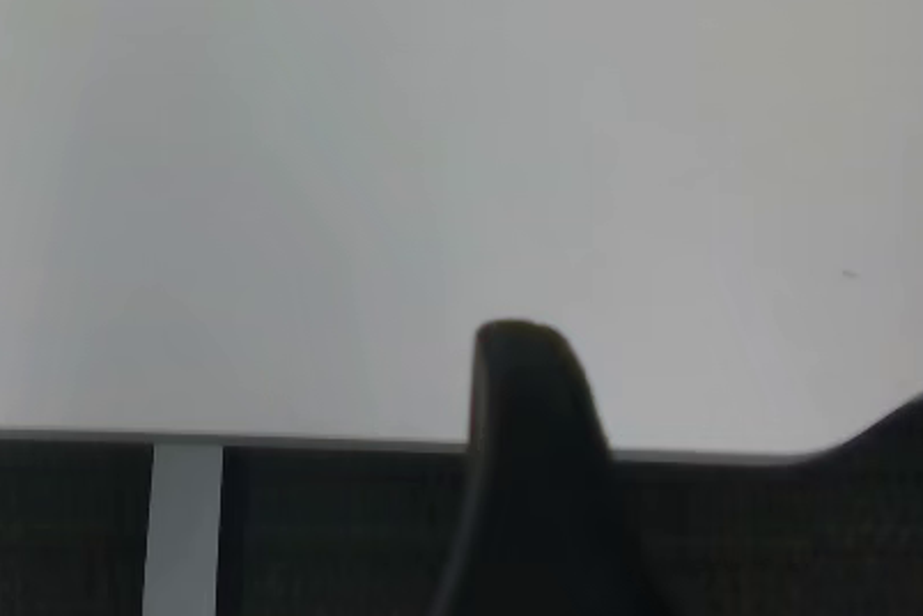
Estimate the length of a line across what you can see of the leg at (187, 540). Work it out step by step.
Physical span ~ 6.4 cm
Edges: (149, 539), (217, 542)
Span in pixels = sqrt((217 - 149)**2 + (542 - 539)**2) = 68 px
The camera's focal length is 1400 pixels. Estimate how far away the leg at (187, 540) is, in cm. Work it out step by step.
Distance = focal length * physical span / span in pixels = 1400 * 6.4 / 68 = 131.8 cm
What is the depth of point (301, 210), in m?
0.508
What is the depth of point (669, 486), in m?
1.326
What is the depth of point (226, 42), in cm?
53.9
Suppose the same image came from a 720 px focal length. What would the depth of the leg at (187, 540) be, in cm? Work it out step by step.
Distance = focal length * physical span / span in pixels = 720 * 6.4 / 68 = 67.8 cm
